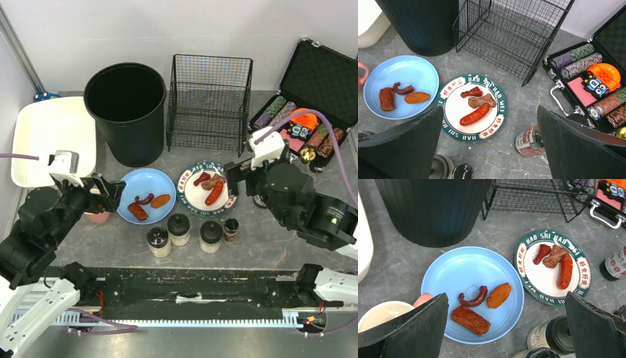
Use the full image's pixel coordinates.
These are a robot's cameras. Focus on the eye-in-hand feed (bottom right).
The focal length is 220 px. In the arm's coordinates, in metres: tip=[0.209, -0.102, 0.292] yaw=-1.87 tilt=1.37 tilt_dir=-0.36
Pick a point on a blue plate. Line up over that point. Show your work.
Blue plate: pixel (459, 268)
Spot straight below the gripper: (463, 352)
Offset right in the picture ≈ -0.025 m
Offset up in the picture ≈ 0.161 m
Picture right, in the arm's axes = (cos(yaw), sin(yaw)) = (cos(-1.87), sin(-1.87)) = (-0.295, -0.956)
Picture up, in the arm's axes = (-sin(yaw), cos(yaw)) = (0.956, -0.295)
Move = offset right * picture right + offset up * picture up = -0.025 * (-0.295, -0.956) + 0.161 * (0.956, -0.295) = (0.161, -0.024) m
Goal = tip + move = (0.209, -0.102) + (0.161, -0.024) = (0.370, -0.126) m
Distance to move = sqrt(0.161^2 + (-0.024)^2) = 0.163 m
Already lined up (within 0.02 m)? 0.163 >= 0.02, so no
